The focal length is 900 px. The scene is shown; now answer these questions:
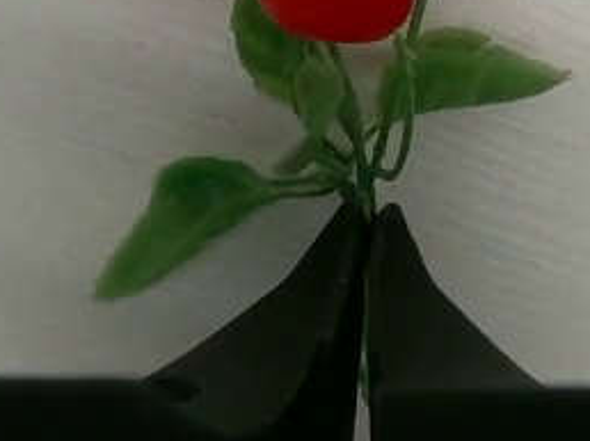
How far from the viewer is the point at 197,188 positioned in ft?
0.509

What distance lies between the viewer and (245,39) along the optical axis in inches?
5.67

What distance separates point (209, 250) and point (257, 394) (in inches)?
3.34

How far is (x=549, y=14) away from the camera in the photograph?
0.457ft

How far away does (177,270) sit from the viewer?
16.3 cm

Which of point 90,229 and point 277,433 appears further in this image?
point 90,229

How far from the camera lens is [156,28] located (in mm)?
149

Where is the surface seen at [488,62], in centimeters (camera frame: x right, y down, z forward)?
(3.1, -2.5, 14.1)

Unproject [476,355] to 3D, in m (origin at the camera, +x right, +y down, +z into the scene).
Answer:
(0.017, 0.013, 0.086)

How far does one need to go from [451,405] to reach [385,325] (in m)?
0.062

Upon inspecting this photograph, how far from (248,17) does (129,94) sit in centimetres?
2.5

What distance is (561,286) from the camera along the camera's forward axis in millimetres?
155

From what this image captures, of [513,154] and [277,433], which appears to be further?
[513,154]

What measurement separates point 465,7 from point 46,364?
99 mm

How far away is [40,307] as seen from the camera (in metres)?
0.169

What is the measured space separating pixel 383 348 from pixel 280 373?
1.2cm

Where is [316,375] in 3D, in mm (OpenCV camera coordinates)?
(2, 14, 83)

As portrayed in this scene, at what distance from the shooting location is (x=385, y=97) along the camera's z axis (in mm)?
142

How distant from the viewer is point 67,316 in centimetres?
16.9

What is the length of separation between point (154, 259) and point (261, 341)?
0.071 metres
